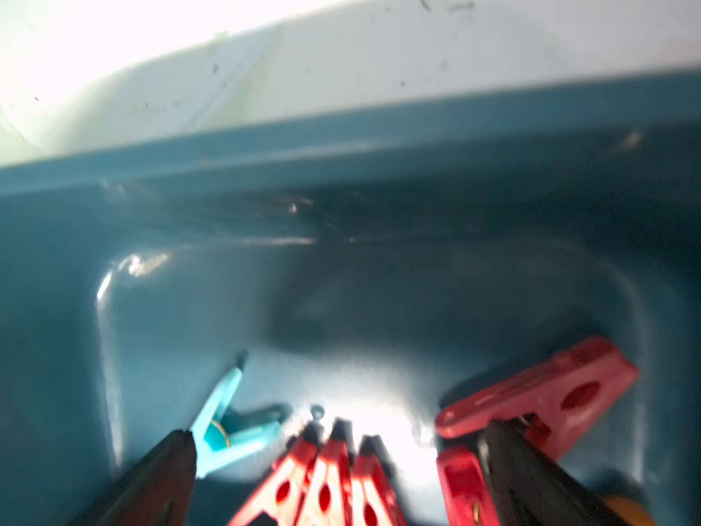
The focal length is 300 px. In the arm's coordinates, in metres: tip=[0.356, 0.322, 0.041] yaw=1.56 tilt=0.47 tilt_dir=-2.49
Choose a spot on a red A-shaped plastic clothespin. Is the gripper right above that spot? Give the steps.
Red A-shaped plastic clothespin: at (469, 506)
Where the gripper would land: (351, 400)
Gap right in the picture ~ 0.041 m
Gap up in the picture ~ -0.022 m
Picture right, in the arm's axes = (cos(yaw), sin(yaw)) = (cos(1.56), sin(1.56)) = (0.011, 1.000)
Picture up, in the arm's axes = (-sin(yaw), cos(yaw)) = (-1.000, 0.011)
Move = gap right * picture right + gap up * picture up = 0.041 * (0.011, 1.000) + (-0.022) * (-1.000, 0.011) = (0.022, 0.041) m
New position = tip + move = (0.356, 0.322) + (0.022, 0.041) = (0.378, 0.363) m
Length of the move = sqrt(0.022**2 + 0.041**2) = 0.047 m
Lined up (within 0.02 m)? 0.047 >= 0.02, so no
